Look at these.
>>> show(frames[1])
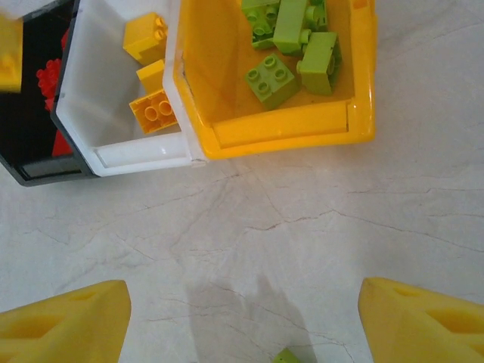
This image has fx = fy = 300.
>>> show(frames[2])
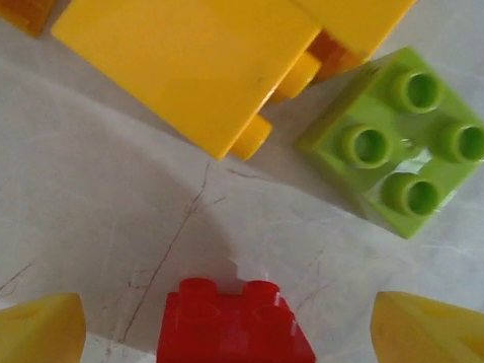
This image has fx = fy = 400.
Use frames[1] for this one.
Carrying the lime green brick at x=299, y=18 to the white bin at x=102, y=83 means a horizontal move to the left in the frame.
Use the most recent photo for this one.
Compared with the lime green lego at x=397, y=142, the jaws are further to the left in the image.
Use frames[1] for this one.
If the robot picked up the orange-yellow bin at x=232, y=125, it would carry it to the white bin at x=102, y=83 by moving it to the left in the frame.
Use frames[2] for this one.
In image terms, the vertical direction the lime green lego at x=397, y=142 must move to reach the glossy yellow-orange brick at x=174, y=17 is up.
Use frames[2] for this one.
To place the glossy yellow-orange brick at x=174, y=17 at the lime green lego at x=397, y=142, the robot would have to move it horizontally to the right in the image.
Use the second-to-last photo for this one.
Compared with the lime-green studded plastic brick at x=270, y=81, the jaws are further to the left in the image.
